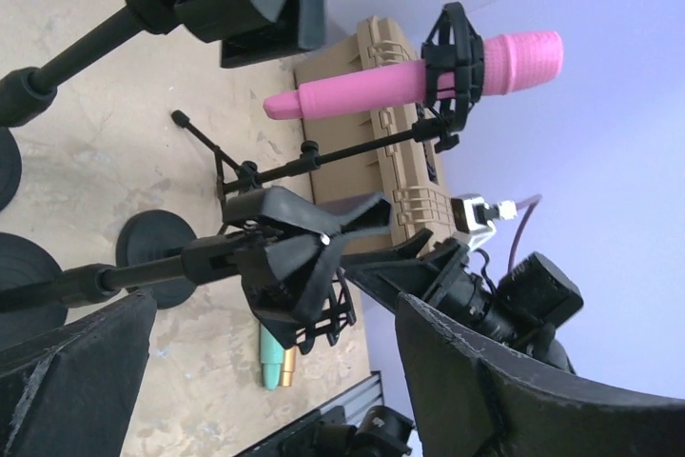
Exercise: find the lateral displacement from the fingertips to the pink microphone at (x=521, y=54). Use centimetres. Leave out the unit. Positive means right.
17.5
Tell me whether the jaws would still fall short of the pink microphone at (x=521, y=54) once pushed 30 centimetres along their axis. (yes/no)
no
